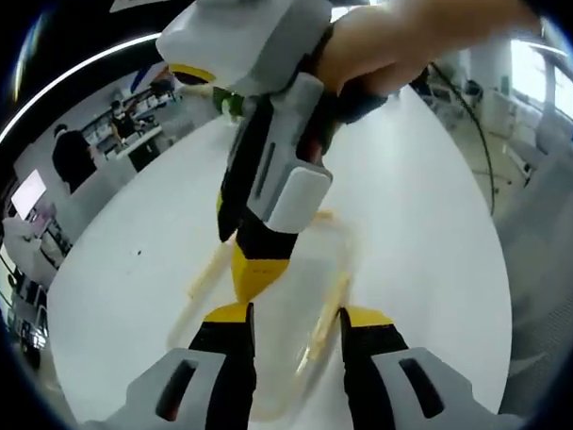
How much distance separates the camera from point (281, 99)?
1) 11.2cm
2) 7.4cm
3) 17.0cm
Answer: 2) 7.4cm
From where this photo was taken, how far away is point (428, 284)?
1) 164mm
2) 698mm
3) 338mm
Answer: 1) 164mm
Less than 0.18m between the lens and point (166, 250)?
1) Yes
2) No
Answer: 2) No
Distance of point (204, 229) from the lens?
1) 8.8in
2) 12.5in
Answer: 2) 12.5in
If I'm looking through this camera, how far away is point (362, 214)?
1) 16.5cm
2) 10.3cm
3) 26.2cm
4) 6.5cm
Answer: 3) 26.2cm
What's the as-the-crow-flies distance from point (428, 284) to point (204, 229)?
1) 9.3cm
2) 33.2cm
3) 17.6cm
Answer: 2) 33.2cm
